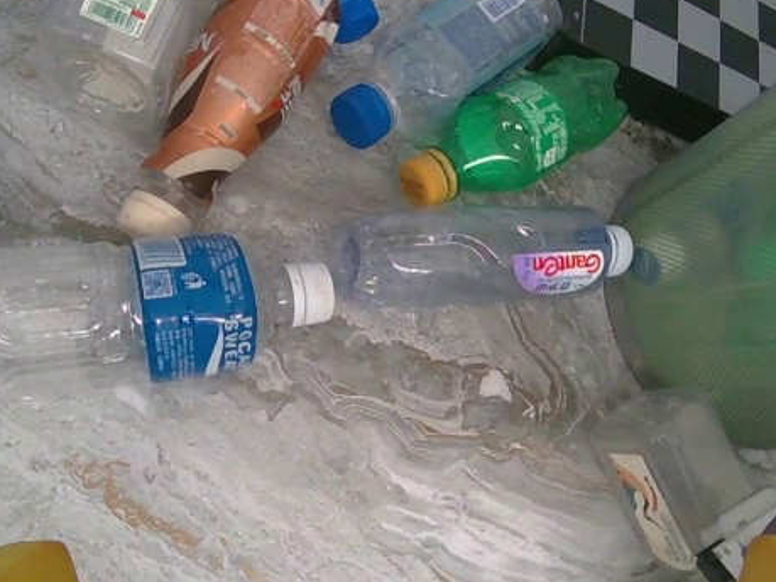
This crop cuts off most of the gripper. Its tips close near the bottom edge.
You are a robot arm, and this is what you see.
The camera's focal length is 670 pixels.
Input: Operator question: is the purple label on the right of the gripper? Write 1 for yes and 0 for no.
Output: 1
Input: fingertips to the yellow cap at (430, 181), forward component along the gripper's pointing direction only? Give it in centimeters.
Output: 28.8
Input: Right or left: which way to slide the gripper toward the yellow cap at (430, 181)?
Output: right
Input: i need the depth for the purple label
Give it in centimeters.
Output: 37.1
